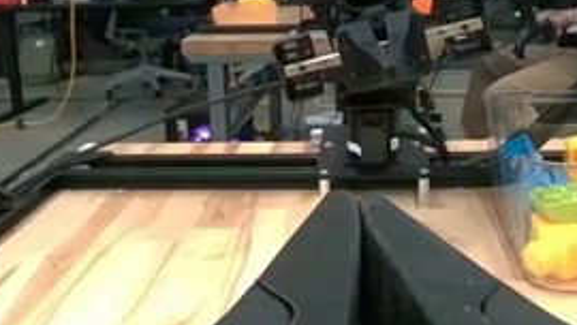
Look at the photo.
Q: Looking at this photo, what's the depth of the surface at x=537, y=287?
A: Approximately 55.0 cm
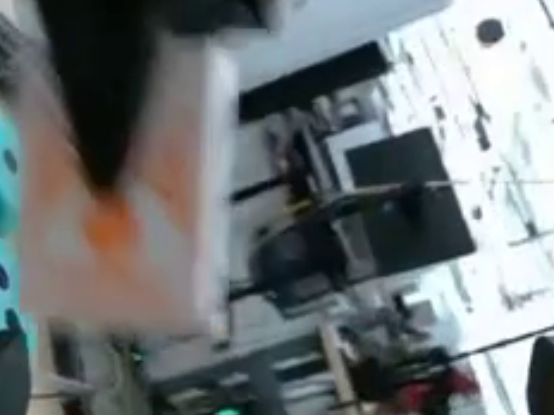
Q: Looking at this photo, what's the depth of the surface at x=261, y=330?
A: Approximately 384.3 cm
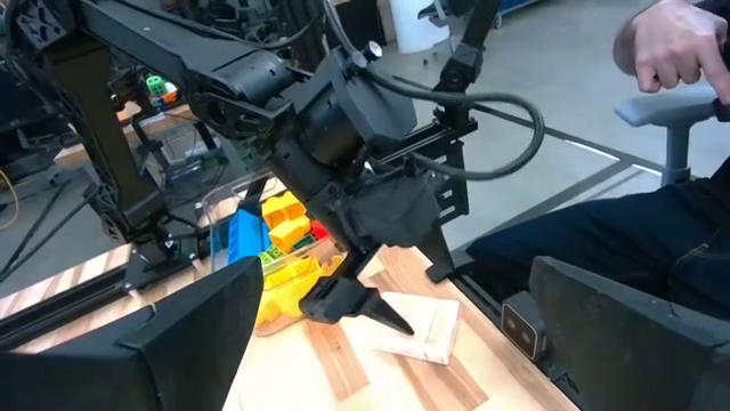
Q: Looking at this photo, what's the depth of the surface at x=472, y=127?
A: Approximately 76.0 cm
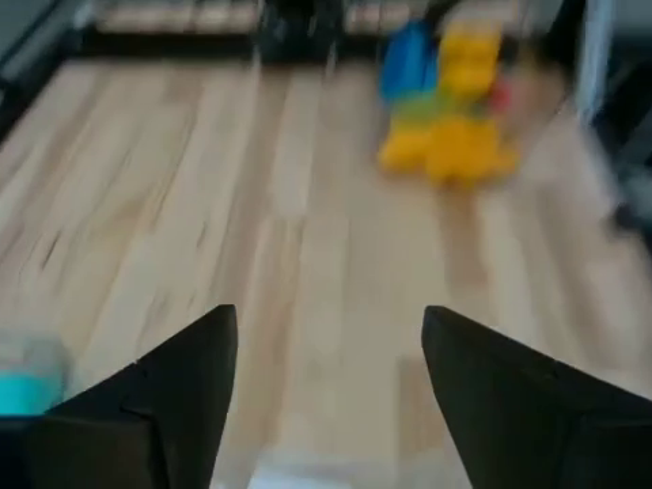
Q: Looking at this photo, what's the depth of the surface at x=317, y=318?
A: Approximately 38.7 cm
